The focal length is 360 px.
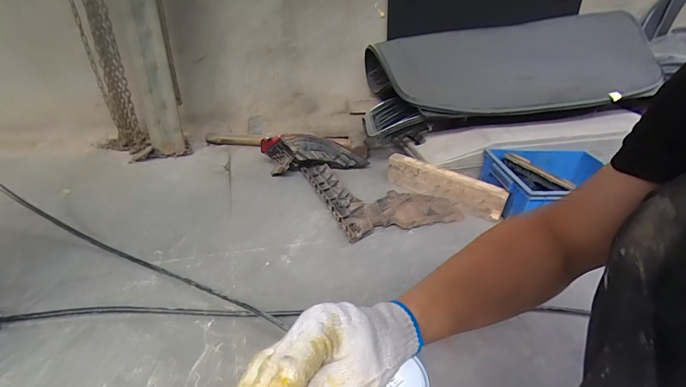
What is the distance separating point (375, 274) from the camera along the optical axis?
80.7cm

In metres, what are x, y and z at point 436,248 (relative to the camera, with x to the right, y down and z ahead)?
(0.237, 0.138, 0.907)

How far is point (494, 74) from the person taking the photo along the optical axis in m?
1.19

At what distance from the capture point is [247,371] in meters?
0.30

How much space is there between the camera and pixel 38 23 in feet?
3.78

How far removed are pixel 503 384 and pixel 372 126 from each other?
2.764ft

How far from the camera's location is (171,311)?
67.4 cm

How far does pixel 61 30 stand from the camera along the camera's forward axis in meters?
1.17

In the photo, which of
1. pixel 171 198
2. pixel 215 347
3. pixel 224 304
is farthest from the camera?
pixel 171 198

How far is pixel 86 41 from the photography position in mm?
1223

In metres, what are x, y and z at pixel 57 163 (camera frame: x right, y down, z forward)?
(-0.946, -0.100, 1.185)

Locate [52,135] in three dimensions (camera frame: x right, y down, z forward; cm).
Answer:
(-119.6, -23.7, 147.0)

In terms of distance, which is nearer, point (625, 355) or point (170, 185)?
point (625, 355)

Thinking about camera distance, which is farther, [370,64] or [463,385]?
[370,64]

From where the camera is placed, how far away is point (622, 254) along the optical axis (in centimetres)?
25.4

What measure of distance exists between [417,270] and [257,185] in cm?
58.0

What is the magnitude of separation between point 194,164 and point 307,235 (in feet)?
1.86

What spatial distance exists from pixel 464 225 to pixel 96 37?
1.41 metres

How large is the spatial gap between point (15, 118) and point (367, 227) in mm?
1477

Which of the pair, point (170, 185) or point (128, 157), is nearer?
point (170, 185)

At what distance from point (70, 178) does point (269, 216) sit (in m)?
0.67

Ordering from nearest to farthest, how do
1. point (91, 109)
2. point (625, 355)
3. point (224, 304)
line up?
point (625, 355), point (224, 304), point (91, 109)

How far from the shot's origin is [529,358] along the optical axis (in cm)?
66.6
